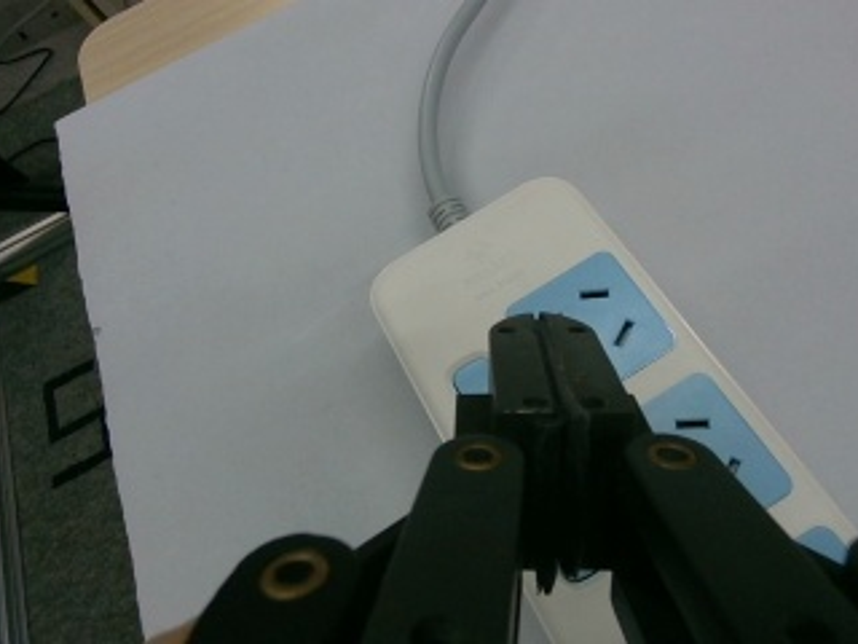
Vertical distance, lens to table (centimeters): 18
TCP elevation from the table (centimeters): 7
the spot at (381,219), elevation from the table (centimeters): 0
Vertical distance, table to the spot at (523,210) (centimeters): 3
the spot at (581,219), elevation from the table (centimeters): 3
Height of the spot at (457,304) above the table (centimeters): 3
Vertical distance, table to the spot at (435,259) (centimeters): 3
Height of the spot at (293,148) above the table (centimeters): 0
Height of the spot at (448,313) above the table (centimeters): 3
